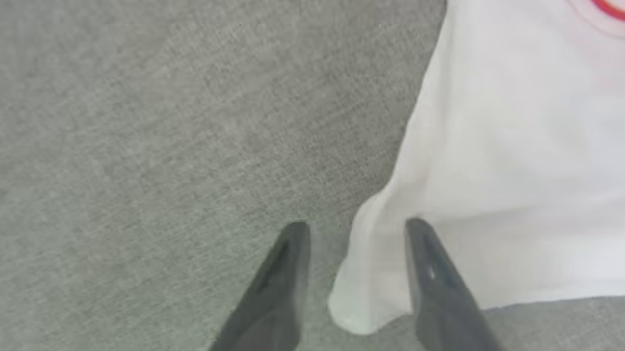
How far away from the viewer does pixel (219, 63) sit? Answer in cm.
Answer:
12.8 cm
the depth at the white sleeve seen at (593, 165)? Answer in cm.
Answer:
10.3 cm
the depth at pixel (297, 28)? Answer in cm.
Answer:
12.3 cm
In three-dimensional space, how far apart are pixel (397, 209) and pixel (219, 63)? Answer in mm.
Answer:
69 mm
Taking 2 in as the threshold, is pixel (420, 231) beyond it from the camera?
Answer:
Yes
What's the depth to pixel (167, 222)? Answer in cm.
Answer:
13.4 cm
